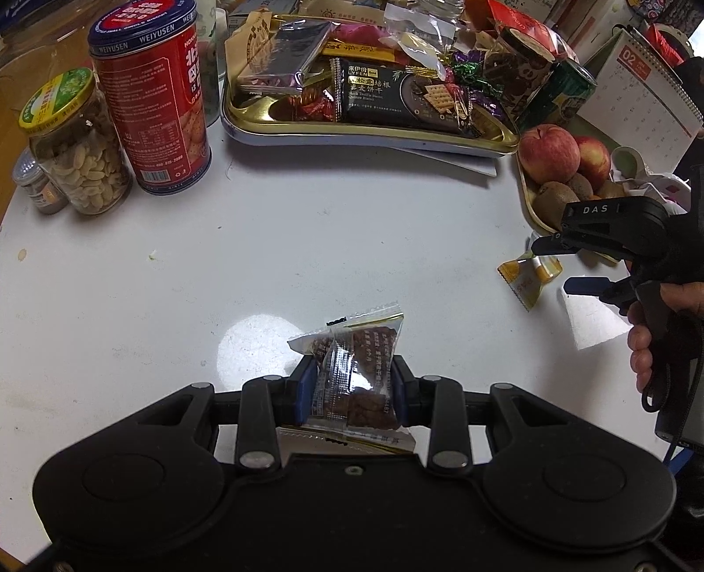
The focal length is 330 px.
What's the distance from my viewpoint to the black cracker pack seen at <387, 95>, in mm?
242 mm.
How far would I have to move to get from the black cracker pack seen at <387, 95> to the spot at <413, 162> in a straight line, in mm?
89 mm.
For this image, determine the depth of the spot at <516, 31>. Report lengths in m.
0.287 m.
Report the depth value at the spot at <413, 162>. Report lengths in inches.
12.5 in.
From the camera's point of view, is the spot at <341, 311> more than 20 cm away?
Yes.
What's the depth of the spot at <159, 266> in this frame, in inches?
8.7 in.
